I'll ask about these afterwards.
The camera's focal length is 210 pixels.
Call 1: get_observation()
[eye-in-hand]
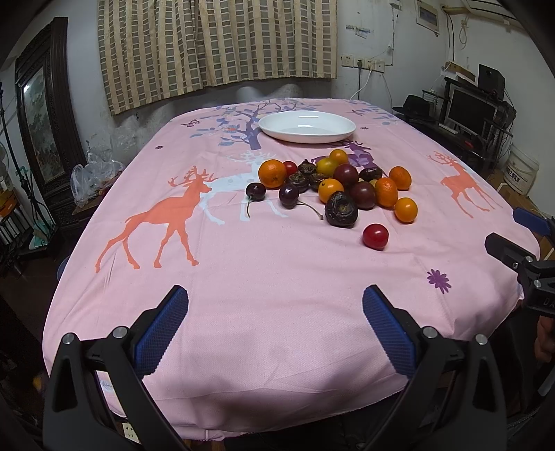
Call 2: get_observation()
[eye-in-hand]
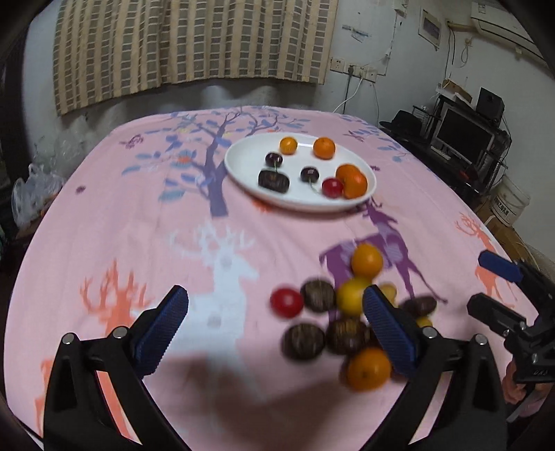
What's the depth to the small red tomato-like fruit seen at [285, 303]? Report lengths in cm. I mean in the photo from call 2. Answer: The depth of the small red tomato-like fruit seen at [285, 303] is 17.2 cm.
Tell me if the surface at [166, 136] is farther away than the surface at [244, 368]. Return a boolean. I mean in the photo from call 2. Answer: True
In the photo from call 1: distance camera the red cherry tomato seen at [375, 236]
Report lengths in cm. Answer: The range from the camera to the red cherry tomato seen at [375, 236] is 22.6 cm.
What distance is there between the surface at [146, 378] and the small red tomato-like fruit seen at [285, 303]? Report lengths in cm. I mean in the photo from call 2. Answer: Between the surface at [146, 378] and the small red tomato-like fruit seen at [285, 303], the distance is 14.2 cm.
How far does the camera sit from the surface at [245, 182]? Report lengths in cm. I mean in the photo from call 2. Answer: The distance from the camera to the surface at [245, 182] is 27.1 cm.
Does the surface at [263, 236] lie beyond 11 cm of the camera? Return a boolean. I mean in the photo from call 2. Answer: True
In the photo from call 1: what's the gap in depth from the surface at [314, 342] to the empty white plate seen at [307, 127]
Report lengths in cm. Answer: Subtracting the depth of the surface at [314, 342] from that of the empty white plate seen at [307, 127] gives 40.0 cm.
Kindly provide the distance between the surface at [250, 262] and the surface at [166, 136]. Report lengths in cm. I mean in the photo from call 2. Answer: distance from the surface at [250, 262] to the surface at [166, 136] is roughly 39.9 cm
